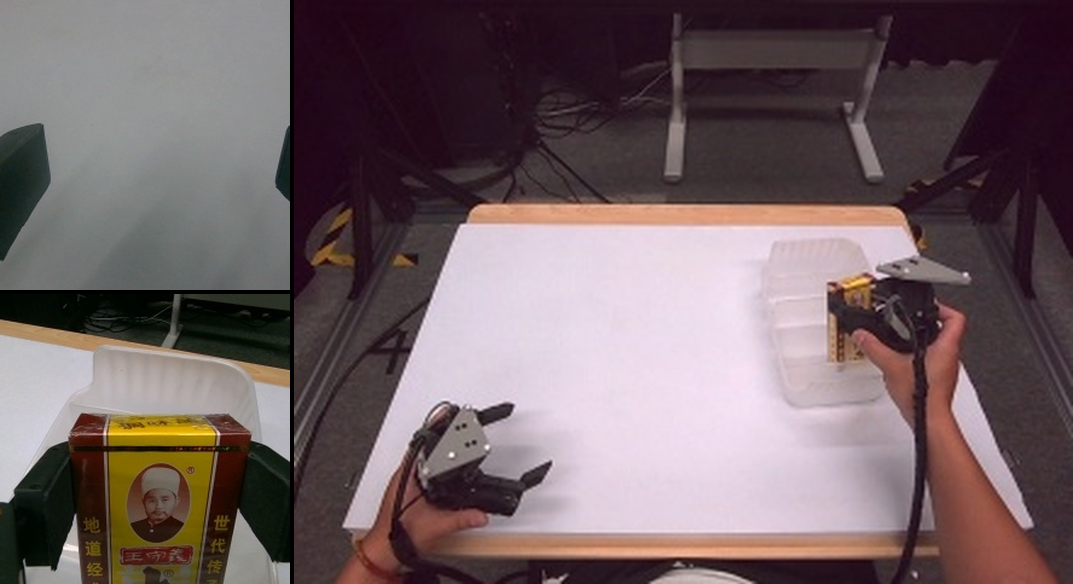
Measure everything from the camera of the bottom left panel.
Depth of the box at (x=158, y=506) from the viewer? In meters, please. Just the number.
0.09
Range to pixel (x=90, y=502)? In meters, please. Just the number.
0.09
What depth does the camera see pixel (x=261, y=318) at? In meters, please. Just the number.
1.82
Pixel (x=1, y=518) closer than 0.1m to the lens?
yes
